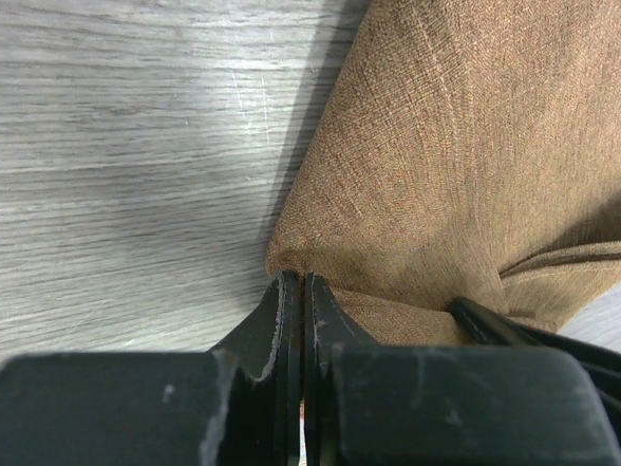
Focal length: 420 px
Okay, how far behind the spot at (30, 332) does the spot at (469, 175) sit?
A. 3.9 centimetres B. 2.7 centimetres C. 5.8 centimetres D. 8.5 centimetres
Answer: C
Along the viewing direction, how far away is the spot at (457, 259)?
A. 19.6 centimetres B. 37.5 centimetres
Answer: A
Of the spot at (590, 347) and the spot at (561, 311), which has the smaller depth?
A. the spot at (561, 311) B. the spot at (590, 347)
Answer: B
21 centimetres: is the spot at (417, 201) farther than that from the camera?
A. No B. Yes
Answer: A
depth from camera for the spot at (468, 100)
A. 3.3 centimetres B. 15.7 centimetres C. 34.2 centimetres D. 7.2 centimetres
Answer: B
